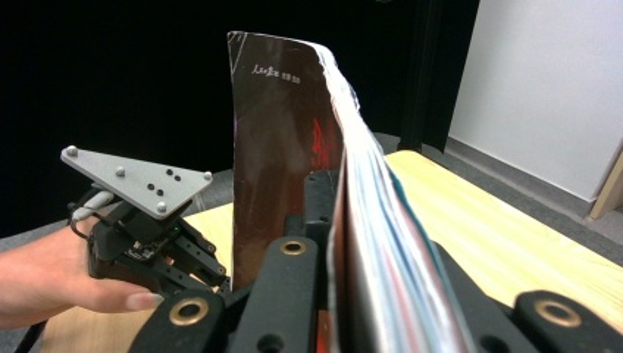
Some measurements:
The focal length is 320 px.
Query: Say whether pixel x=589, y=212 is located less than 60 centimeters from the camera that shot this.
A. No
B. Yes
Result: A
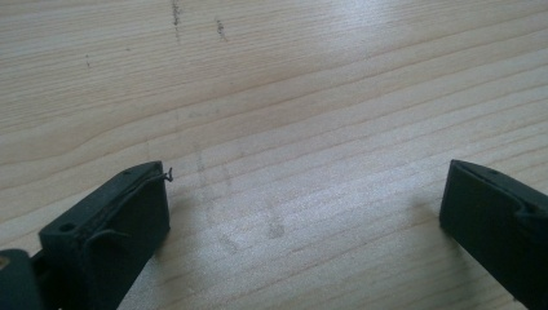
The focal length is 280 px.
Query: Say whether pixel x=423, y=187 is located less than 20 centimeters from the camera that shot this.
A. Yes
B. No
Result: A
